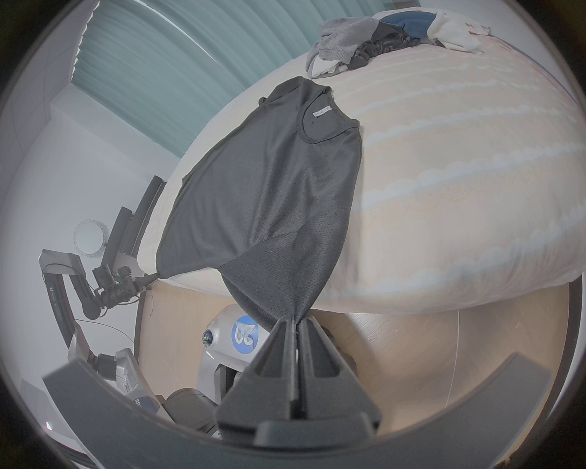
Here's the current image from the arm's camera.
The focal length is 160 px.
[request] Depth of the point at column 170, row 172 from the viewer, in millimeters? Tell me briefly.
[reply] From the lens, the point at column 170, row 172 is about 2005 millimeters away.
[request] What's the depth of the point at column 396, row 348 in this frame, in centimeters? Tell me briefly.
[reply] The point at column 396, row 348 lies at roughly 34.4 centimeters from the camera.
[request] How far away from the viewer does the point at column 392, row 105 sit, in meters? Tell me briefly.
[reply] From the lens, the point at column 392, row 105 is about 0.153 meters away.
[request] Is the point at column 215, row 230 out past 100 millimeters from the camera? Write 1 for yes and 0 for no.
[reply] 1
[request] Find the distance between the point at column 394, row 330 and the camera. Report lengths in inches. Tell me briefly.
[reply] The distance between the lens and the point at column 394, row 330 is 14.6 inches.
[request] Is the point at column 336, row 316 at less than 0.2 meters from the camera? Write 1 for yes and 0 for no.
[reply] 0
